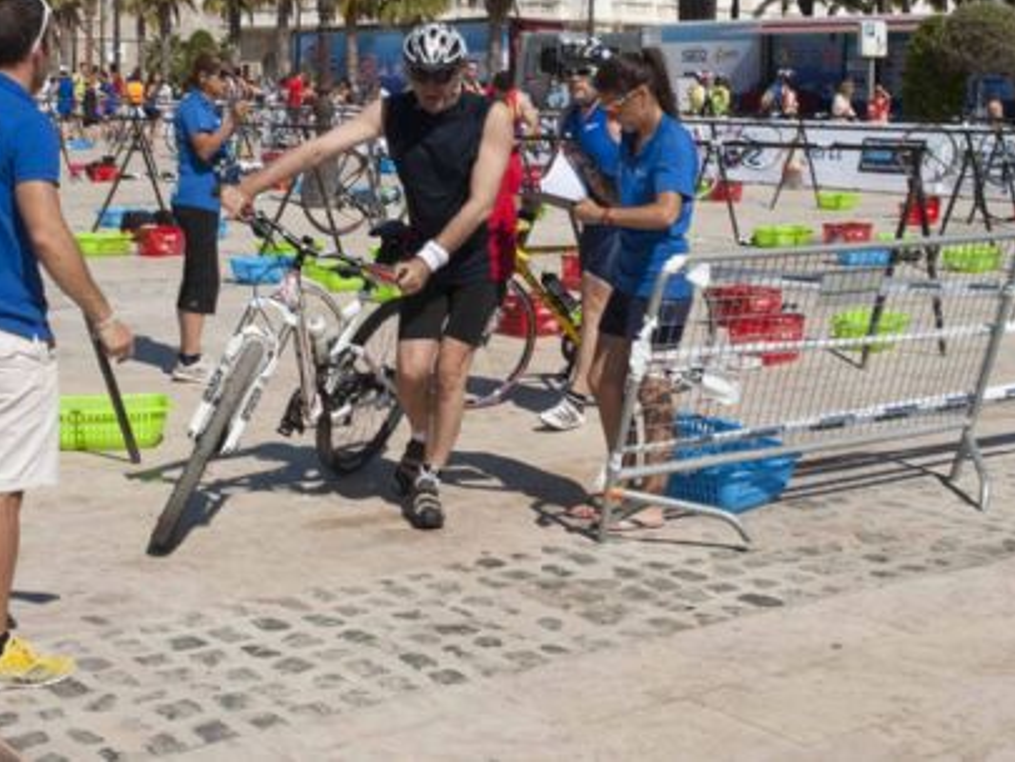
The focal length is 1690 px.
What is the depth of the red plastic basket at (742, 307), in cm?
660.2
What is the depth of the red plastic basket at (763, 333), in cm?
677.3
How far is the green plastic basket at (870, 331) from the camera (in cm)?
728.9
